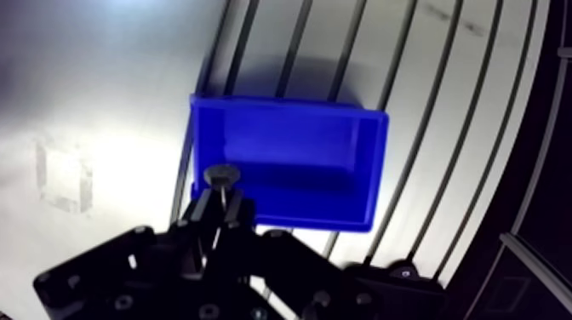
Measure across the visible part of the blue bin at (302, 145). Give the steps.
True size: about 16.9 cm
Opposite edges: (194, 156), (381, 170)
Size in the image = sqrt((381 - 194)^2 + (170 - 156)^2) = 188 px
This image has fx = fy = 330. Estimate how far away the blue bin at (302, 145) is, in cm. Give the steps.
Distance from the camera = focal length * true size / size in the image = 330 * 16.9 / 188 = 29.7 cm
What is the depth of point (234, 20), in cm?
29.5
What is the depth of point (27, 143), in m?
0.331
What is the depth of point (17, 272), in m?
0.399
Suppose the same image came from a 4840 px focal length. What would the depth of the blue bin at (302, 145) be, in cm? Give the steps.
Distance from the camera = focal length * true size / size in the image = 4840 * 16.9 / 188 = 435.1 cm
